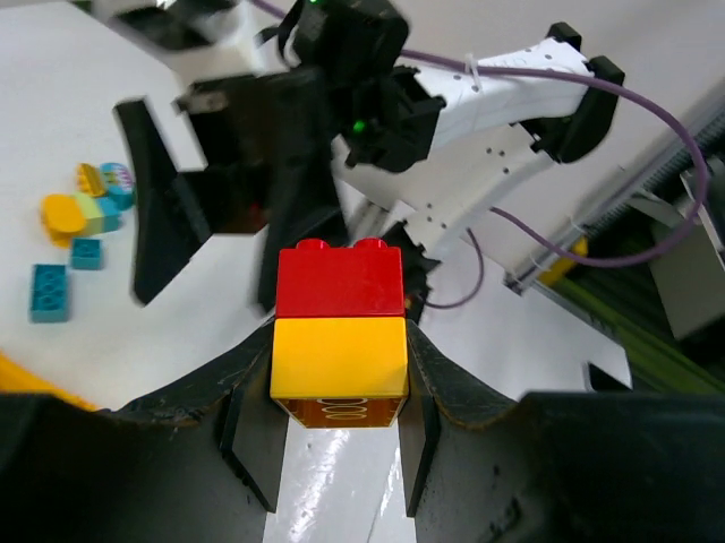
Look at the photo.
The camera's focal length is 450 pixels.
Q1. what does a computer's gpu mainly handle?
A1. graphics and parallel computing

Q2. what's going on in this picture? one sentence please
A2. a close-up view over a white table with toy bricks scattered on it, a black gripper in the foreground and a white and black robot arm behind it.

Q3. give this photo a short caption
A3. robot grippers at work over a table of toy bricks.

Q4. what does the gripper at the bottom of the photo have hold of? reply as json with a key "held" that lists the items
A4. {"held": ["red toy brick", "yellow toy brick"]}

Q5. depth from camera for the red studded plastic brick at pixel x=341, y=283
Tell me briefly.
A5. Close to 0.114 m.

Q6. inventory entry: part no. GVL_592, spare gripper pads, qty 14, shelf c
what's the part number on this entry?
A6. GVL_592

